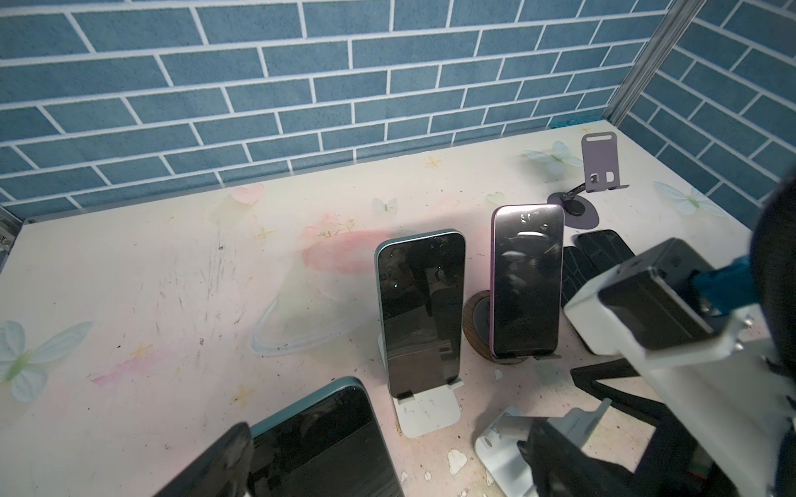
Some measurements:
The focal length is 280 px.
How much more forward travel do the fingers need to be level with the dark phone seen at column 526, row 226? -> roughly 0.193 meters
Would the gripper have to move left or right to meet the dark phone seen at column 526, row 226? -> right
